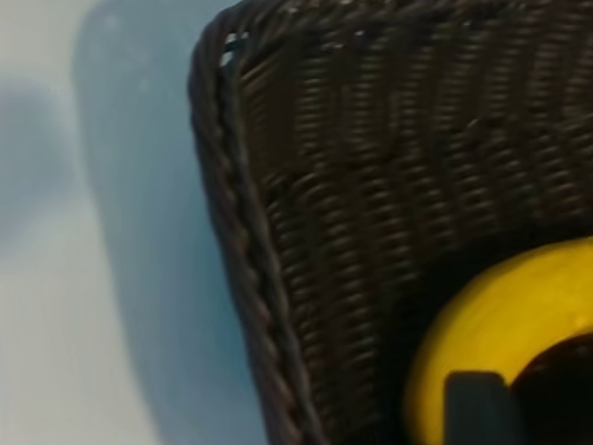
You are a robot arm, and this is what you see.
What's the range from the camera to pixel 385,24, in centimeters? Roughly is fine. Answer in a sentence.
Pixel 385,24 is at a depth of 30 centimeters.
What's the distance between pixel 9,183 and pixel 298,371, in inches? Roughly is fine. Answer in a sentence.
The Euclidean distance from pixel 9,183 to pixel 298,371 measures 6 inches.
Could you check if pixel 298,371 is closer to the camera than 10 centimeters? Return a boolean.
False
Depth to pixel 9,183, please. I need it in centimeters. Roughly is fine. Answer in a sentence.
The estimated depth of pixel 9,183 from the camera is 34 centimeters.
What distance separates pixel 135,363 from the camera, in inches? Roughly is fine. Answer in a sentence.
The z-distance from the camera to pixel 135,363 is 13 inches.
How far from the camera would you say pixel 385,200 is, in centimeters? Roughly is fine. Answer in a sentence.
The range from the camera to pixel 385,200 is 36 centimeters.
